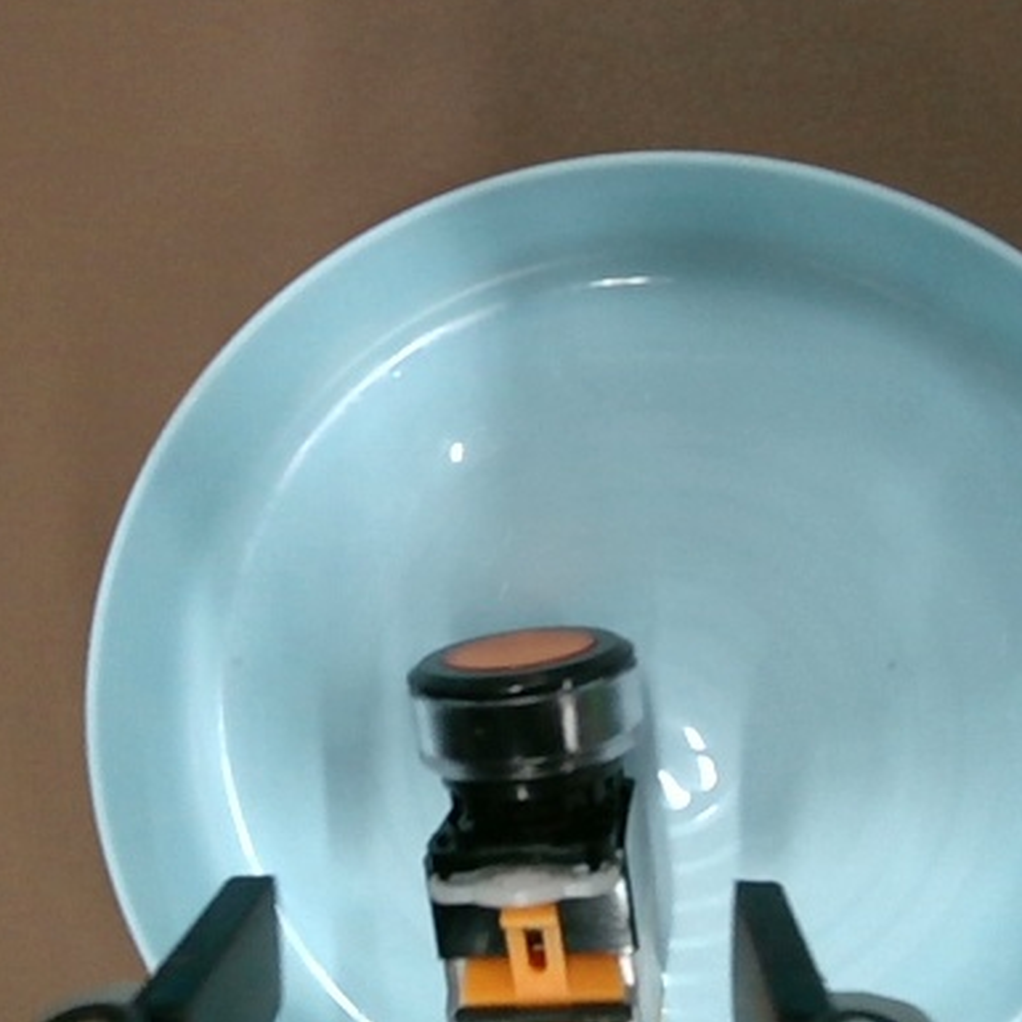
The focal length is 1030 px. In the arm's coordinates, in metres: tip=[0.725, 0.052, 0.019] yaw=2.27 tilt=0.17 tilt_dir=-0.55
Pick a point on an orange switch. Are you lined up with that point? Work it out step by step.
Orange switch: pixel (529, 848)
Going straight down, the gripper lands at: (504, 957)
Gap right in the picture: about 0.009 m
Gap up in the picture: about 0.026 m
Picture right, in the arm's axes = (cos(yaw), sin(yaw)) = (cos(2.27), sin(2.27)) = (-0.644, 0.765)
Picture up, in the arm's axes = (-sin(yaw), cos(yaw)) = (-0.765, -0.644)
Move = gap right * picture right + gap up * picture up = 0.009 * (-0.644, 0.765) + 0.026 * (-0.765, -0.644) = (-0.026, -0.010) m
New position = tip + move = (0.725, 0.052) + (-0.026, -0.010) = (0.699, 0.042) m
Distance to move = sqrt((-0.026)^2 + (-0.010)^2) = 0.028 m
Lined up (within 0.02 m)? 0.028 >= 0.02, so no
